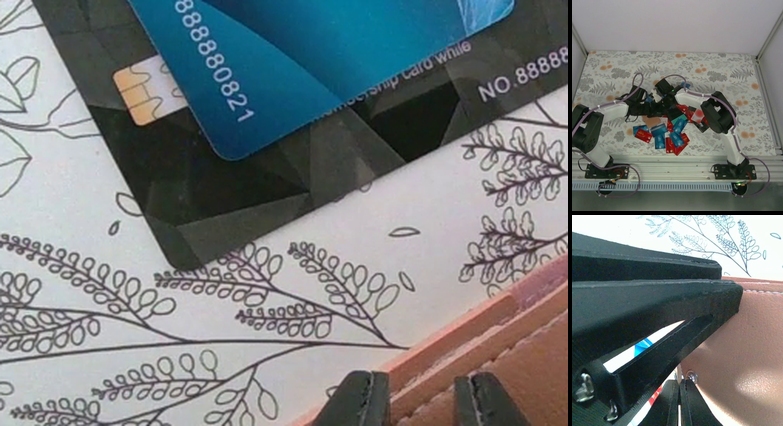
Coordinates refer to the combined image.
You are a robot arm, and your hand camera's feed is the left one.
1. What distance separates point [213, 14] from the camera?
About 0.100 m.
2. distance from camera to the black card at [370, 138]?
About 0.105 m.
3. Depth to point [565, 391], please.
About 0.096 m.
4. distance point [561, 378] and point [213, 14]
About 0.075 m.
5. What distance is there between the black card at [370, 138] and point [235, 48]?
About 0.025 m.
